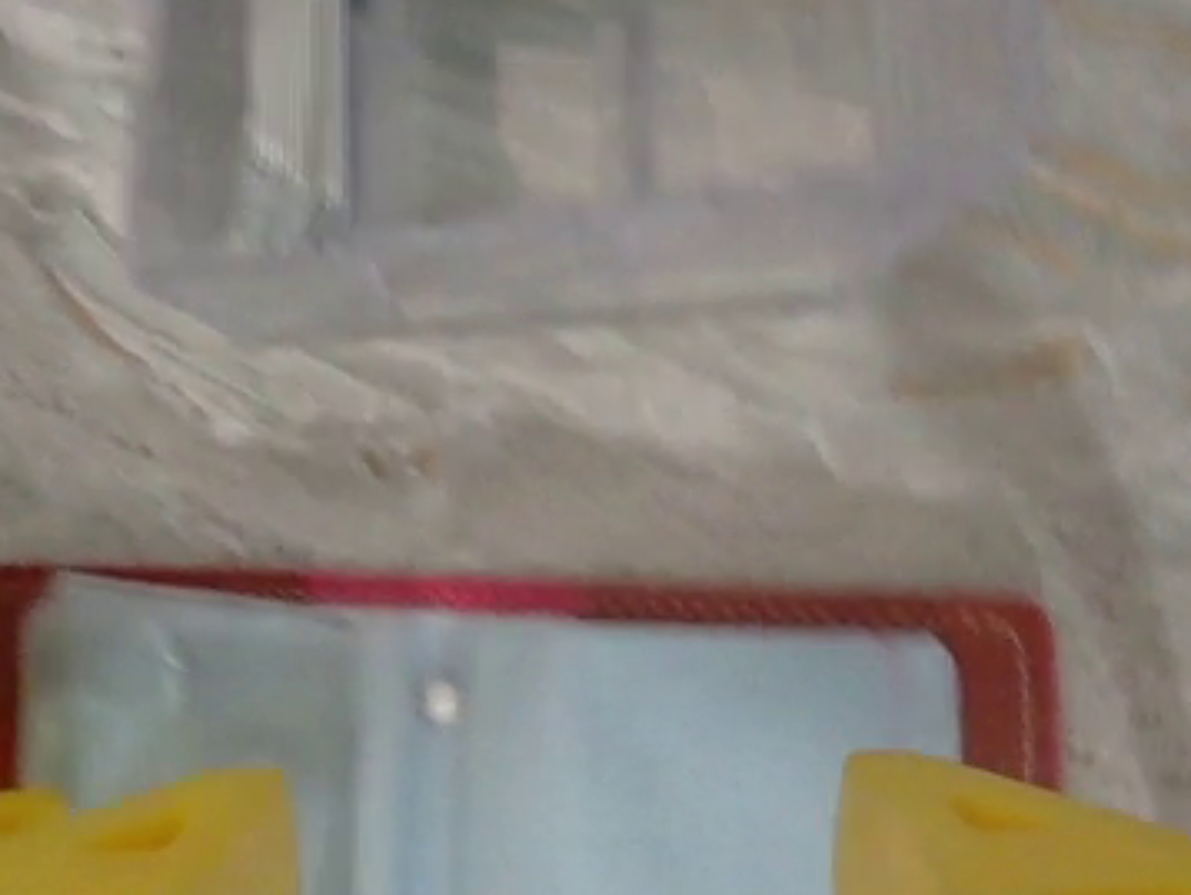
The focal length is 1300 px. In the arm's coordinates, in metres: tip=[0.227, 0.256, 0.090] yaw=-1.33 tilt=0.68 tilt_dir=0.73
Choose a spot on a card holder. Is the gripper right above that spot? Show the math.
Card holder: at (999, 663)
Going straight down, the gripper lands at: (783, 691)
Offset right in the picture ≈ 0.027 m
Offset up in the picture ≈ 0.004 m
Picture right, in the arm's axes = (cos(yaw), sin(yaw)) = (cos(-1.33), sin(-1.33)) = (0.238, -0.971)
Picture up, in the arm's axes = (-sin(yaw), cos(yaw)) = (0.971, 0.238)
Move = offset right * picture right + offset up * picture up = 0.027 * (0.238, -0.971) + 0.004 * (0.971, 0.238) = (0.010, -0.025) m
New position = tip + move = (0.227, 0.256) + (0.010, -0.025) = (0.237, 0.231) m
Distance to move = sqrt(0.010^2 + (-0.025)^2) = 0.027 m
Lined up (within 0.02 m)? 0.027 >= 0.02, so no
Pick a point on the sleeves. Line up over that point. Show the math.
Sleeves: at (617, 830)
Going straight down, the gripper lands at: (783, 691)
Offset right in the picture ≈ -0.022 m
Offset up in the picture ≈ -0.017 m
Picture right, in the arm's axes = (cos(yaw), sin(yaw)) = (cos(-1.33), sin(-1.33)) = (0.238, -0.971)
Picture up, in the arm's axes = (-sin(yaw), cos(yaw)) = (0.971, 0.238)
Move = offset right * picture right + offset up * picture up = -0.022 * (0.238, -0.971) + (-0.017) * (0.971, 0.238) = (-0.022, 0.017) m
New position = tip + move = (0.227, 0.256) + (-0.022, 0.017) = (0.205, 0.273) m
Distance to move = sqrt((-0.022)^2 + 0.017^2) = 0.028 m
Already lined up (within 0.02 m)? 0.028 >= 0.02, so no
